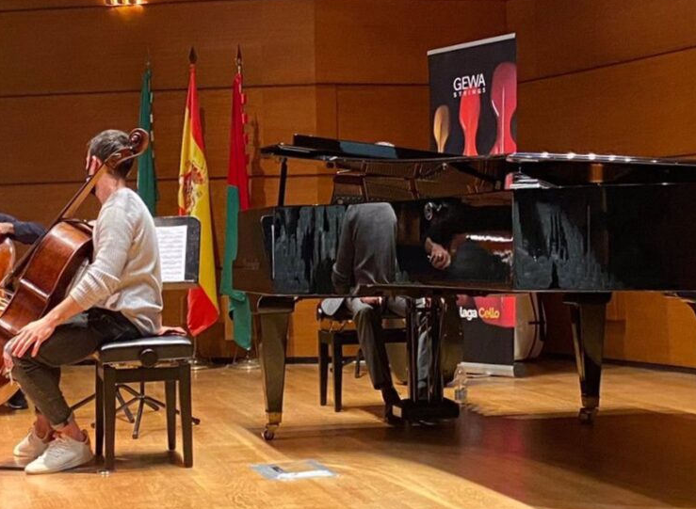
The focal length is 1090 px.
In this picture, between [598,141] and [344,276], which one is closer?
[344,276]

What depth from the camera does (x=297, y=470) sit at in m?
3.72

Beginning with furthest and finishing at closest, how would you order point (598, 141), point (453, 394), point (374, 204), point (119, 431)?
point (598, 141) > point (453, 394) > point (119, 431) > point (374, 204)

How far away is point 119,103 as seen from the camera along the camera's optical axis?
7526 millimetres

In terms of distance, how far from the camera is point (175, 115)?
7524 mm

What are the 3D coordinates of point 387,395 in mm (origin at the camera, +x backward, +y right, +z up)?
(-4767, 173, -618)

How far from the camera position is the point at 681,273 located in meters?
2.84

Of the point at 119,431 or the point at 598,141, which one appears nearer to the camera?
the point at 119,431

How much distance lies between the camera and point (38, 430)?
4.01 m

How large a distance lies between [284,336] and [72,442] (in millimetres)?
930

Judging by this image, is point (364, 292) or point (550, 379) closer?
point (364, 292)

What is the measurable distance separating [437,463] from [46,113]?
15.6 ft

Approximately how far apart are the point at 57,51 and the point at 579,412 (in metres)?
4.61

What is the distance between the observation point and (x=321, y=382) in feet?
17.5

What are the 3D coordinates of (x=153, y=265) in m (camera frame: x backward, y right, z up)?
(-3.80, -0.68, -0.04)

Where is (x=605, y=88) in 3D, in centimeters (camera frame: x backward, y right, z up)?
(-692, 164, 105)

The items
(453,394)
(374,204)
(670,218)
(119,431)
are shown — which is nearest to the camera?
(670,218)

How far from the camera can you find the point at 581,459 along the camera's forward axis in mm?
3834

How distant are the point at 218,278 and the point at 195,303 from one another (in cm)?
45

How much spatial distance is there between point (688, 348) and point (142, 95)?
3.87 meters

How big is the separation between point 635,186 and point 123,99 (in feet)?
17.3

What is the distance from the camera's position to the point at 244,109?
732 cm

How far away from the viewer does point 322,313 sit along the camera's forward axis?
513 cm
